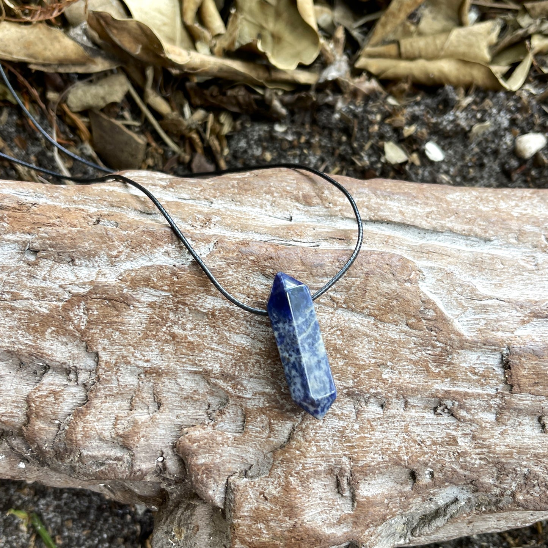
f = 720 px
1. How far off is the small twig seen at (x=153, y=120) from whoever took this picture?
235 mm
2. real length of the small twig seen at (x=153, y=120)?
29 mm
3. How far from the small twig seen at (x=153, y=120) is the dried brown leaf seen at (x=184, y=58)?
26 mm
